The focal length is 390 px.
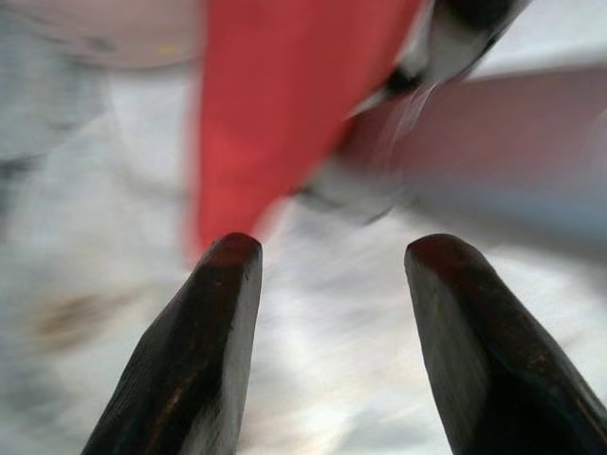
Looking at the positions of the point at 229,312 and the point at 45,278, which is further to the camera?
the point at 45,278

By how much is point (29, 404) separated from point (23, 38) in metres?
0.746

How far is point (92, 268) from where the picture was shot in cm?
77.9

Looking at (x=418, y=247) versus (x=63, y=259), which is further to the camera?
(x=63, y=259)

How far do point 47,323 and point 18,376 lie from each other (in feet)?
0.420

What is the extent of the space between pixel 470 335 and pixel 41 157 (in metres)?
0.911

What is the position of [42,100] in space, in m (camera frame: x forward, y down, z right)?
(0.762, -0.257, -0.527)

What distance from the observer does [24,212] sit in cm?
77.5

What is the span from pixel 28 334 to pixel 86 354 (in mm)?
125

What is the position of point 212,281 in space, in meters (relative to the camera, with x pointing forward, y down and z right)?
(0.072, 0.010, -0.018)

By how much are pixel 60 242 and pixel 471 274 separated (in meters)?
0.880

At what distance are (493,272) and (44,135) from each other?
35.77 inches

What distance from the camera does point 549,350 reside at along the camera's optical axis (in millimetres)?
61

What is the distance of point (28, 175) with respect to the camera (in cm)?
77.0

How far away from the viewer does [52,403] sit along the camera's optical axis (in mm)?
799

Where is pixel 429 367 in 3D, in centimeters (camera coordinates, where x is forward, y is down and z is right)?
(9.2, 3.3, 2.9)

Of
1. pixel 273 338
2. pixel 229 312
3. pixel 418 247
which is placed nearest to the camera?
pixel 229 312

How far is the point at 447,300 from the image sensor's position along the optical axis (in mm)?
77

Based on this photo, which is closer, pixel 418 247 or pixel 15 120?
pixel 418 247

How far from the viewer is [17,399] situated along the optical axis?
79.7 centimetres

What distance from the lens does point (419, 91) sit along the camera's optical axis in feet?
0.682

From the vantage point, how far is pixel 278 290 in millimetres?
721

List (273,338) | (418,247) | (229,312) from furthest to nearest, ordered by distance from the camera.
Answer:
(273,338) → (418,247) → (229,312)
